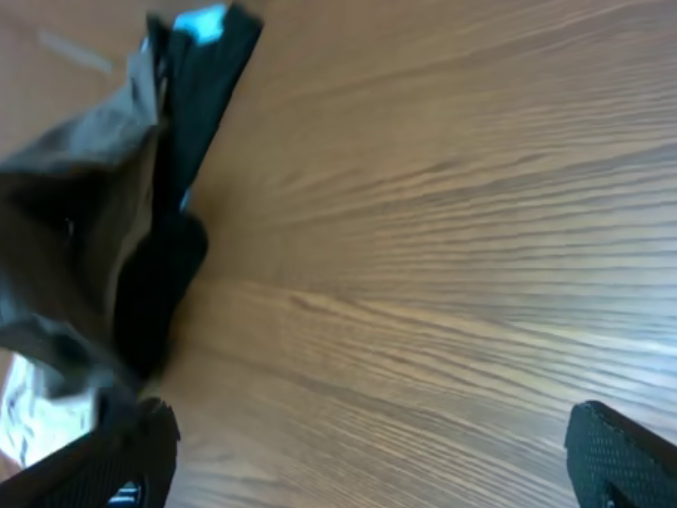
Give me the depth of pixel [97, 64]. Round it.
38 inches
What's the distance to pixel [472, 76] from the camera position? Round it.
15 inches
I want the one farther from the camera, pixel [133, 258] or pixel [505, 243].
pixel [133, 258]
Find the distance between pixel [525, 69] and the camera. Round it.
14 inches
How far is pixel [472, 76] away from pixel [133, 258]? Round it.
18 inches
